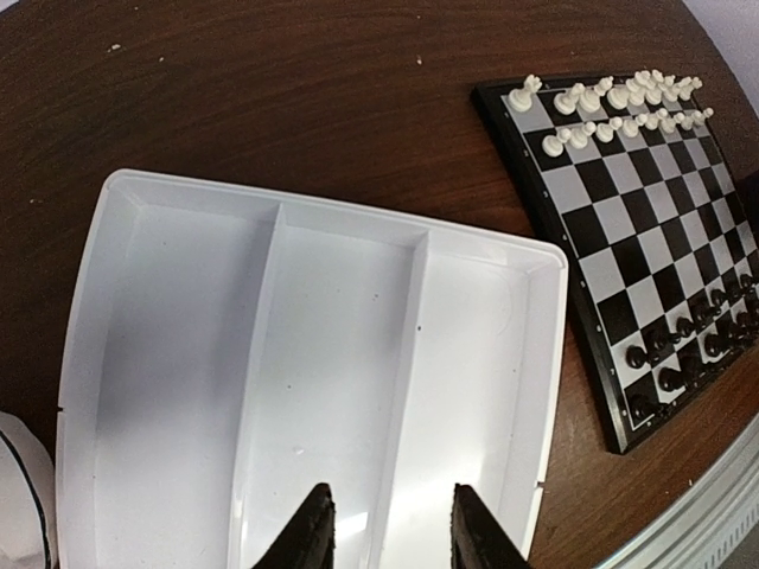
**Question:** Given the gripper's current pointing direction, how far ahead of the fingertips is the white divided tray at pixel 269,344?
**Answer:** 12.4 centimeters

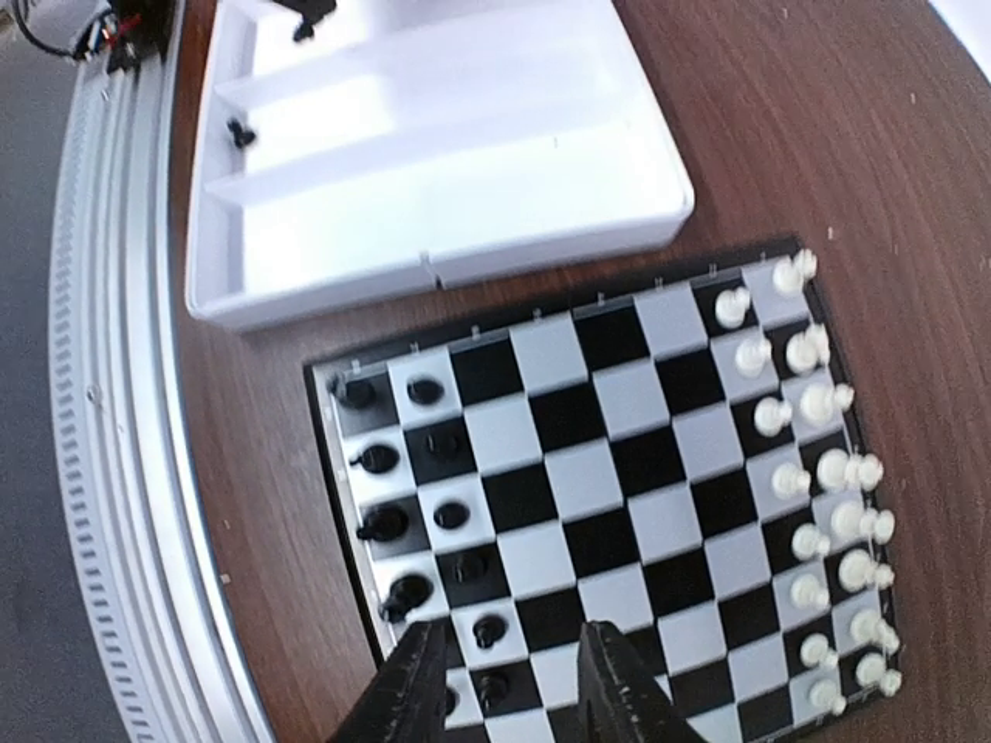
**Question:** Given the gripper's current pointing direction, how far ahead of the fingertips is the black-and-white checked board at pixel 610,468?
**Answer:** 14.2 centimeters

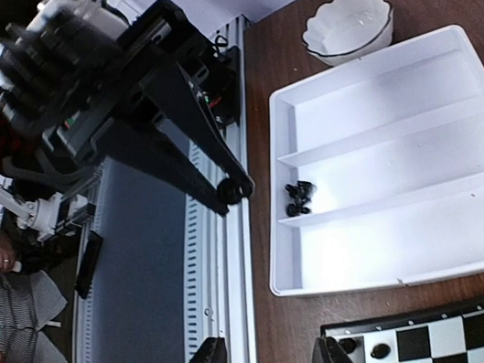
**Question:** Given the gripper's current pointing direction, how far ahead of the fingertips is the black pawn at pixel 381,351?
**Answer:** 10.2 centimeters

